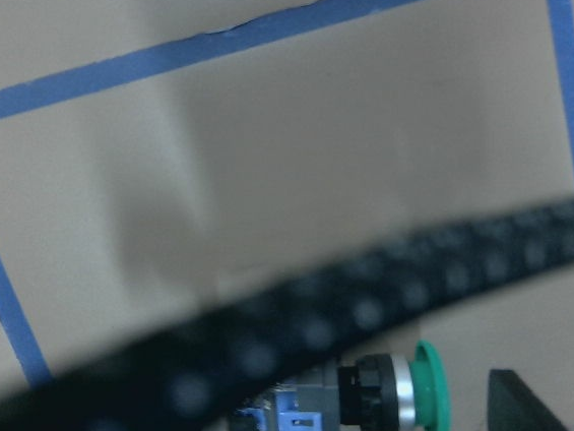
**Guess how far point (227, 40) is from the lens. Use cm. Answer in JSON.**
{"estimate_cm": 17.8}

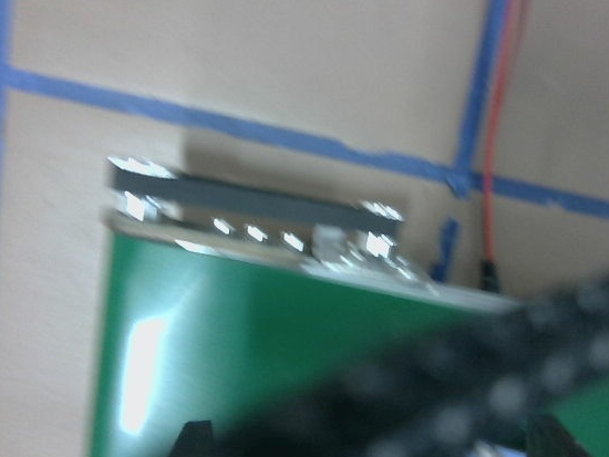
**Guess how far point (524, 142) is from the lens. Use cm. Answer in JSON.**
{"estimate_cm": 26.4}

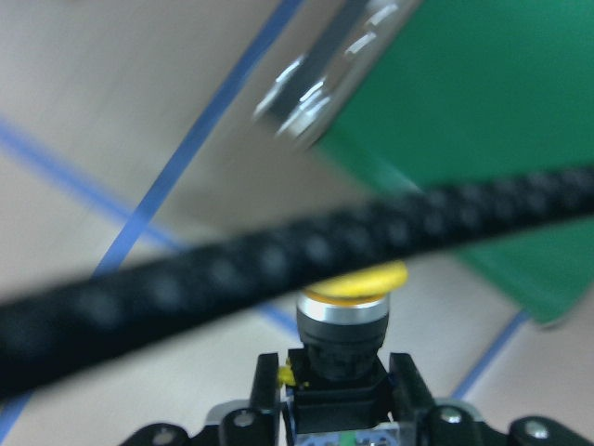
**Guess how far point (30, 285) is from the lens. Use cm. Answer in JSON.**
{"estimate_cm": 24.0}

